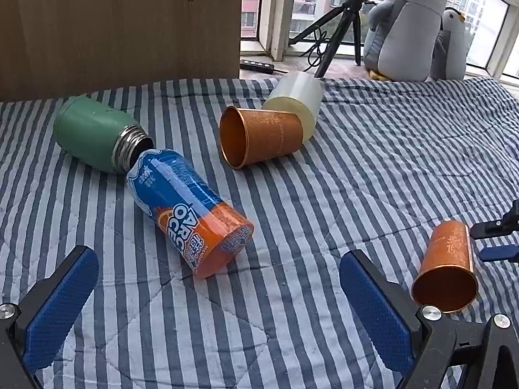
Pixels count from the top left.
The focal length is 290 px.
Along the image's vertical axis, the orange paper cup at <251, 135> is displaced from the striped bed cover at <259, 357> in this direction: up.
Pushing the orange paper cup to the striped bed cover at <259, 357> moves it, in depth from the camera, closer
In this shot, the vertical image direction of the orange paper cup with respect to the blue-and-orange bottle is up.
